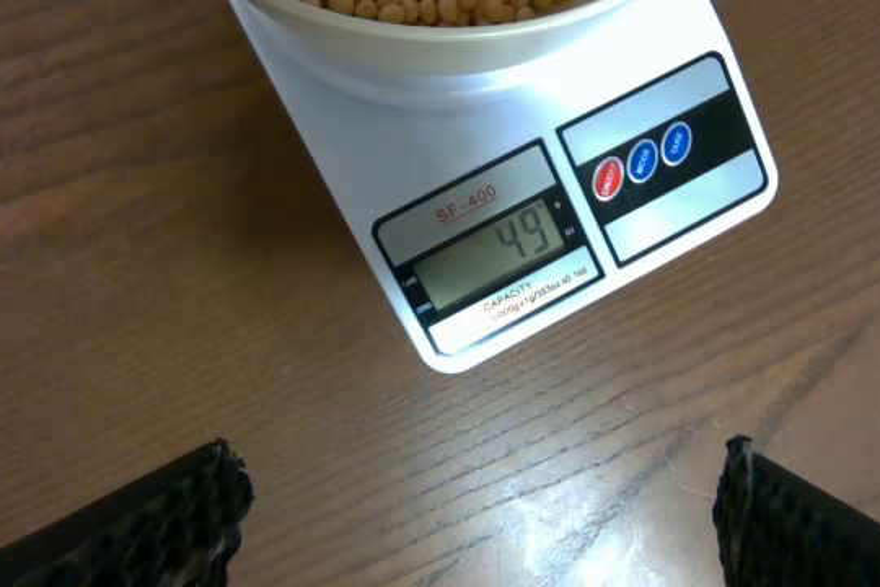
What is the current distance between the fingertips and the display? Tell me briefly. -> Straight-line range from the fingertips to the display: 10.8 cm.
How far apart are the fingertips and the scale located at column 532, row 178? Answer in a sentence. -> Right now, the scale is 11.9 cm from the gripper tips.
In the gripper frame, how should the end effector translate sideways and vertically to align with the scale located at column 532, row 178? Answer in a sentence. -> Move the gripper 1.7 cm to the right and 2.7 cm up.
